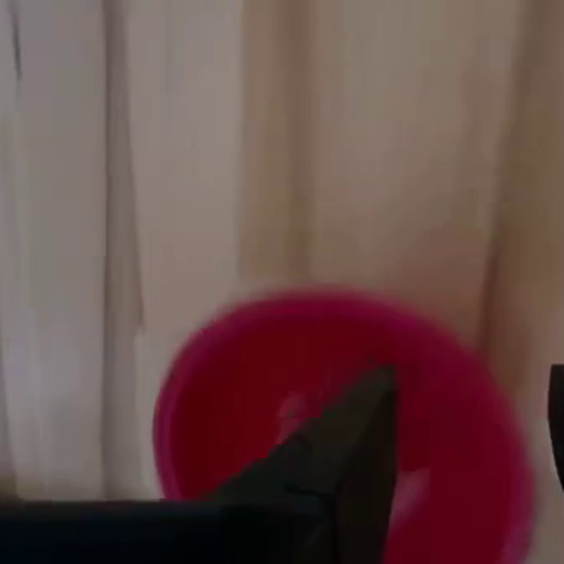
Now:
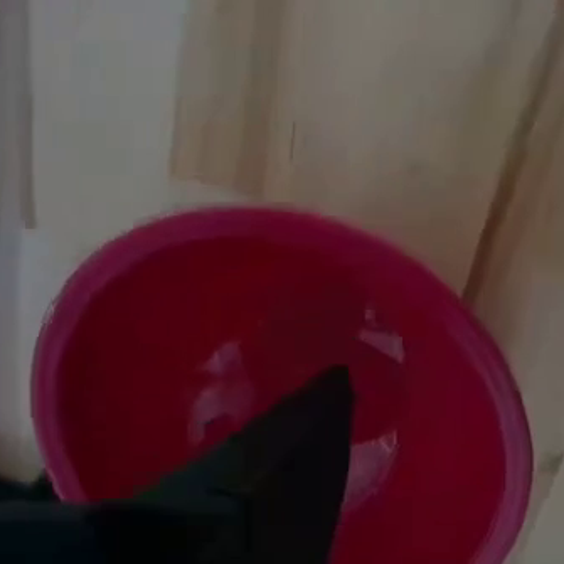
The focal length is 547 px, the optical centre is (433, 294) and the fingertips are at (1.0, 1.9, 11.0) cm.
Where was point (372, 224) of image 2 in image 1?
[394, 291]
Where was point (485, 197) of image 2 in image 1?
[481, 255]
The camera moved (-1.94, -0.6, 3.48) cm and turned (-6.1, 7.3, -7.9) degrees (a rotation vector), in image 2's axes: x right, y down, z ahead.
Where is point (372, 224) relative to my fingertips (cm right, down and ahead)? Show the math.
Match in image 1: (394, 291)
Lens distortion: small
Without the rotation = (394, 291) rotated by (6.1, -7.3, 7.9) degrees = (327, 222)
Disparity in x = 327 − 372 = -45 px
Pixels from centre = 327 − 433 = -106 px
Depth = (focal length × move right − pixels from centre × move ahead) ÷ disparity = (547 × (-1.94) − (-106) × 3.48) ÷ (-45) = (-1061.18 − (-368.88)) ÷ (-45) = -692.3 ÷ (-45) = 15.4 cm
Right of the camera = (x − centre x) × depth ÷ focal length = (372 − 433) × 15.4 ÷ 547 = -1.7 cm
Down from the camera = (y − centre y) × depth ÷ focal length = (224 − 294) × 15.4 ÷ 547 = -2.0 cm
Offset = (right, down, depth) − fingertips = (-1.7, -2.0, 15.4) − (1.0, 1.9, 11.0) = (-2.7, -3.9, 4.4) cm
Between the fingers? no
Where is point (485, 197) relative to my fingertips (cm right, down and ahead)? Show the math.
Match in image 1: (481, 255)
Lens distortion: small
Without the rotation = (481, 255) rotated by (6.1, -7.3, 7.9) degrees = (420, 198)
Disparity in x = 420 − 485 = -65 px
Pixels from centre = 420 − 433 = -13 px
Depth = (focal length × move right − pixels from centre × move ahead) ÷ disparity = (547 × (-1.94) − (-13) × 3.48) ÷ (-65) = (-1061.18 − (-45.24)) ÷ (-65) = -1015.94 ÷ (-65) = 15.6 cm
Right of the camera = (x − centre x) × depth ÷ focal length = (485 − 433) × 15.6 ÷ 547 = 1.5 cm
Down from the camera = (y − centre y) × depth ÷ focal length = (197 − 294) × 15.6 ÷ 547 = -2.8 cm
Offset = (right, down, depth) − fingertips = (1.5, -2.8, 15.6) − (1.0, 1.9, 11.0) = (0.5, -4.7, 4.6) cm
Between the fingers? no
